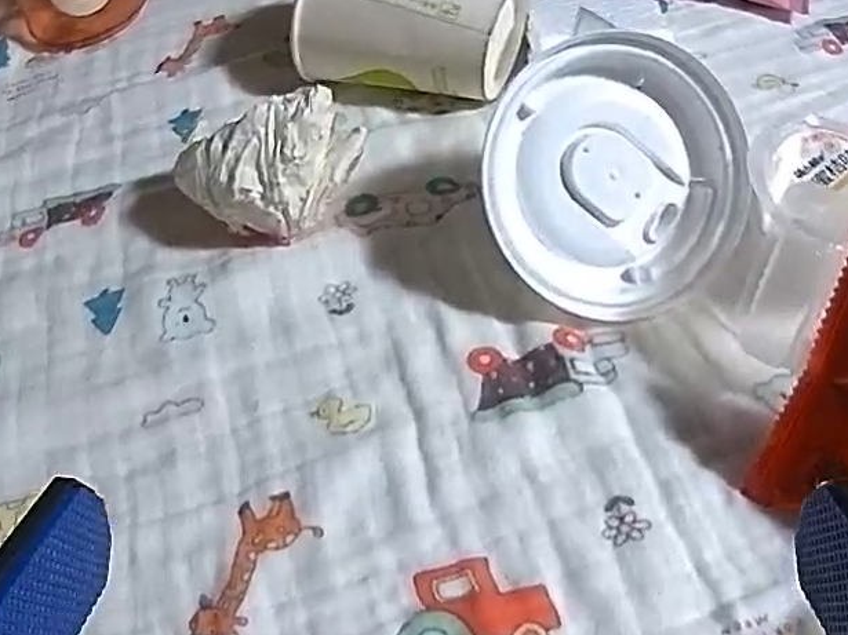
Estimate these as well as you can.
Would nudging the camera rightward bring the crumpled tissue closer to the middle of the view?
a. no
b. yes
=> a
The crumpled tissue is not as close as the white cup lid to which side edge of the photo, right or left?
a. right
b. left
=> a
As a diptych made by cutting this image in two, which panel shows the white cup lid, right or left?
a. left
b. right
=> b
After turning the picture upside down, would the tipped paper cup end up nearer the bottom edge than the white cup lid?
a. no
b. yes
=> b
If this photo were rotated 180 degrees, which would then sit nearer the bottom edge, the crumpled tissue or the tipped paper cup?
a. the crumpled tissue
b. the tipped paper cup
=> b
